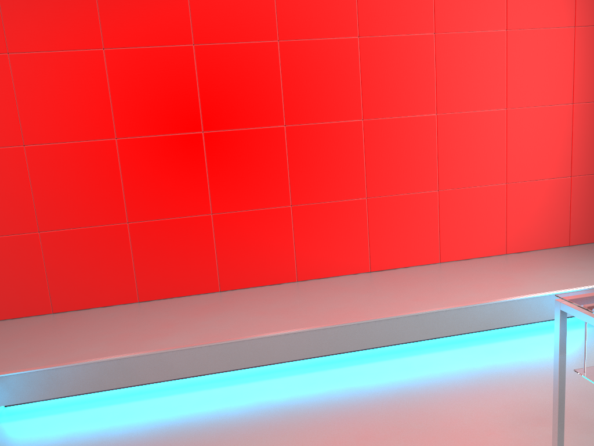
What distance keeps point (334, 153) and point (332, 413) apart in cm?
162

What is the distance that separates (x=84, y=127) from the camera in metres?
2.94

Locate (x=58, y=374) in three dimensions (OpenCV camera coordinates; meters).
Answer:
(-1.10, 0.69, 2.36)

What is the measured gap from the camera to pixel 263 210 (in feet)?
10.6

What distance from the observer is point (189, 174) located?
310 cm

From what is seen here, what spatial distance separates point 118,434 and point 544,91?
129 inches

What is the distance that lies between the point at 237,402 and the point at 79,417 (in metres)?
0.73

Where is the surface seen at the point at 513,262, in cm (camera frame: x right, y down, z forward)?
(143, 26, 341)

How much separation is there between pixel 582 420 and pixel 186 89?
2572mm

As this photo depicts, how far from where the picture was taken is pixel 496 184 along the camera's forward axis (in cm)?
351

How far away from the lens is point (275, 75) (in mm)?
3099

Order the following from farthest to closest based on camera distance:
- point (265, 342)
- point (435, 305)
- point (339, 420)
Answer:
point (435, 305), point (265, 342), point (339, 420)

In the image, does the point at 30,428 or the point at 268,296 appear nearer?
the point at 30,428

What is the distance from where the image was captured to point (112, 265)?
10.2 feet

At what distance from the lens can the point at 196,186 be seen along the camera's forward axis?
10.2 ft

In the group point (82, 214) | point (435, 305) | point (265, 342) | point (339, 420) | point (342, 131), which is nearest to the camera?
point (339, 420)

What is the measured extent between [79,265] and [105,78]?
1103 mm

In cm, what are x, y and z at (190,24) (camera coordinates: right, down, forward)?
(-61, -114, 296)

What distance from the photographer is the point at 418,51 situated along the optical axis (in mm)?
3244

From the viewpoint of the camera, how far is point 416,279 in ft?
10.6

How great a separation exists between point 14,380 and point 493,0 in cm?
344

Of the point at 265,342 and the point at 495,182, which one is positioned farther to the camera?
the point at 495,182

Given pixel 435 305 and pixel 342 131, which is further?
pixel 342 131
